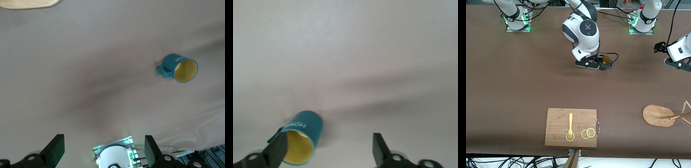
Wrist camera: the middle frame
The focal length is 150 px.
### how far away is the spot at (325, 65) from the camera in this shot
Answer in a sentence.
The distance between the lens and the spot at (325, 65) is 0.348 metres.

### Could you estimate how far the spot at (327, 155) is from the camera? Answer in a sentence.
The estimated depth of the spot at (327, 155) from the camera is 0.402 metres.

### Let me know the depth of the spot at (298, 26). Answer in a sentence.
The camera is separated from the spot at (298, 26) by 0.333 metres.

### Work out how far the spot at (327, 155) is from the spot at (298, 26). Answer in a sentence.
A string stretched from the spot at (327, 155) to the spot at (298, 26) would measure 0.331 metres.

